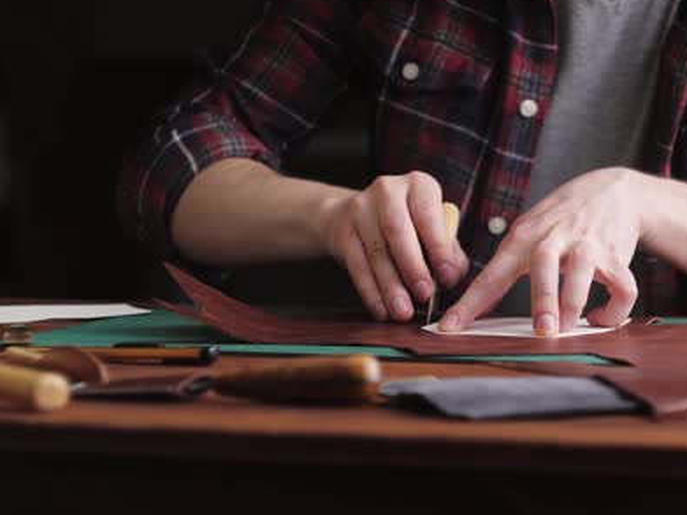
Distance of the paper pattern piece at <520, 329> from camera < 8 ft?
yes

Nearer to camera: the leather working tool at <450, 234>, or the leather piece at <640, 352>?
the leather piece

Need the farther of the wooden handle tool at <306, 380> and the spot at pixel <673, 30> from the camera.
the spot at pixel <673, 30>

what is distance of the spot at pixel <296, 241> to the camera
6 ft

distance camera the spot at pixel <505, 85>
7 ft

